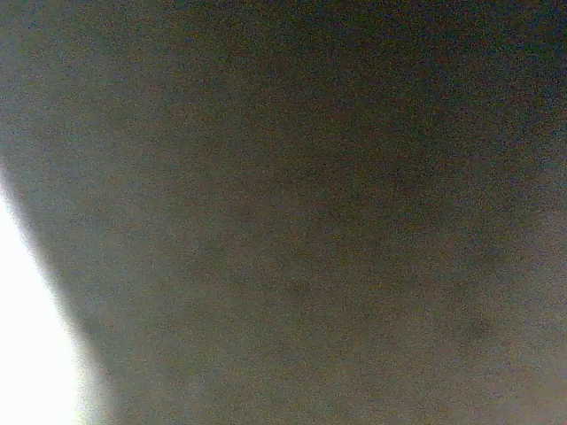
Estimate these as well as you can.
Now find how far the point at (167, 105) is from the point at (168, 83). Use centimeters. 0.2
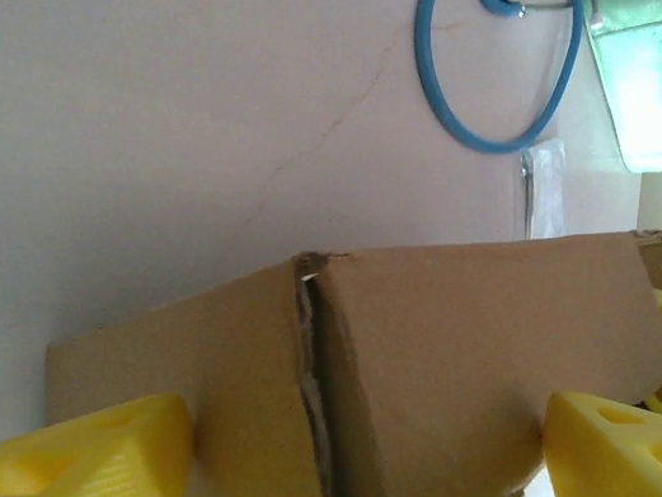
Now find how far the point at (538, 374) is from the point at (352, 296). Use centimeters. 5.3
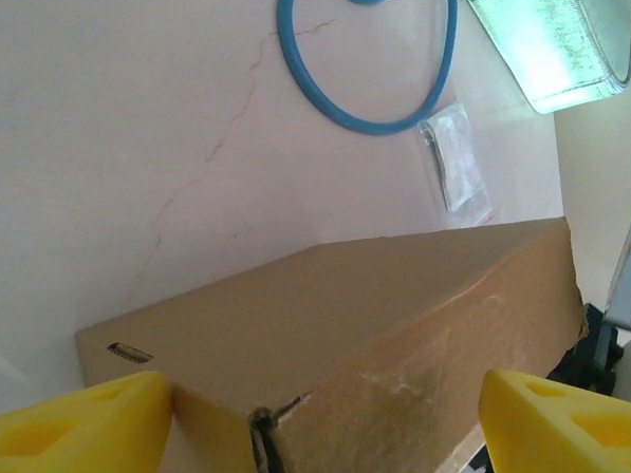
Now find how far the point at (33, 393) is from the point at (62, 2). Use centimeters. 17.0
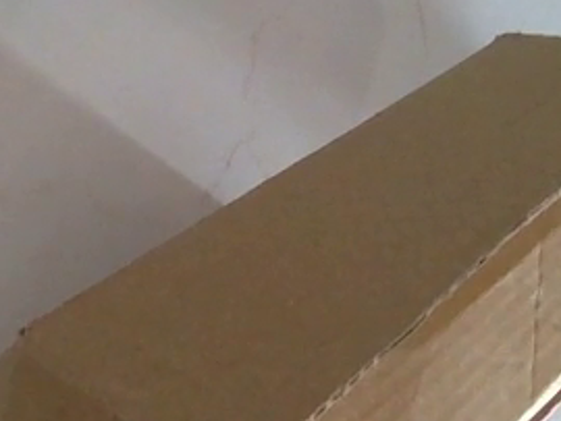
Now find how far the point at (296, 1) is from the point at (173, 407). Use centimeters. 28.7
